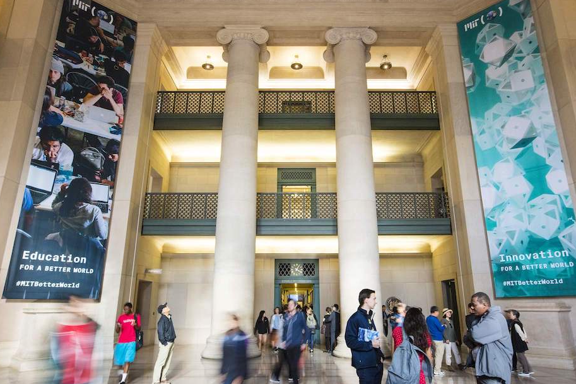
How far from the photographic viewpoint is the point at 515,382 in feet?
23.7

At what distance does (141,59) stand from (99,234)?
21.5 feet

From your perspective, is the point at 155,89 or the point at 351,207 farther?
the point at 155,89

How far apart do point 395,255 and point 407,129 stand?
5.45 metres

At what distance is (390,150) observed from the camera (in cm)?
1639

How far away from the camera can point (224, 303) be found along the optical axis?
1122cm

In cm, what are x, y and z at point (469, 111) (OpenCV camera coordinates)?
(627, -279, 1244)

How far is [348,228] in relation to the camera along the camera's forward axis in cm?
1178

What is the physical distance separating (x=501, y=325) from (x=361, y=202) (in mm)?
8259

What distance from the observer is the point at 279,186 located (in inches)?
658

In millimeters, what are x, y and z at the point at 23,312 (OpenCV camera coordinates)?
(-6681, 3038, 9490)

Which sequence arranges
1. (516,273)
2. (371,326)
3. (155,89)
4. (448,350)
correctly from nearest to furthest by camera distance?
(371,326) → (448,350) → (516,273) → (155,89)

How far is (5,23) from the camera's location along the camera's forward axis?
1127 cm

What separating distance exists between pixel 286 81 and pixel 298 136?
12.9 ft

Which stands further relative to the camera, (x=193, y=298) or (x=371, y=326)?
(x=193, y=298)

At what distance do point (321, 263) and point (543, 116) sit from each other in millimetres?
9590

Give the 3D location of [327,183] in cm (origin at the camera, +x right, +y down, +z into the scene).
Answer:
(178, -37, 1661)

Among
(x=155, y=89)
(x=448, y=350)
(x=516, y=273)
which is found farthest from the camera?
(x=155, y=89)

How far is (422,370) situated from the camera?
149 inches

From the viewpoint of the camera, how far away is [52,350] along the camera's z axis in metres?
3.83

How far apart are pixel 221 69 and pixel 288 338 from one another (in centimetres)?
1398

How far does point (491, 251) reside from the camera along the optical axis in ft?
36.1
